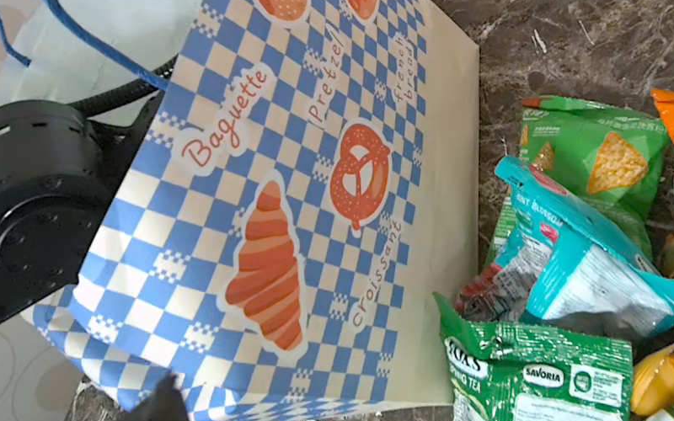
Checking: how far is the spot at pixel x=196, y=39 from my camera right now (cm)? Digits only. 24.2
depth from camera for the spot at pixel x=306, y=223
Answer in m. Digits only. 0.287
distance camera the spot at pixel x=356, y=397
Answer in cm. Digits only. 31.5
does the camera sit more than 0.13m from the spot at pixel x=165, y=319 yep
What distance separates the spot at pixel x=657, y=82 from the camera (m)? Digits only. 0.367
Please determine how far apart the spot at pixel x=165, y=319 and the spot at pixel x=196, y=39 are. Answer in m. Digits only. 0.102
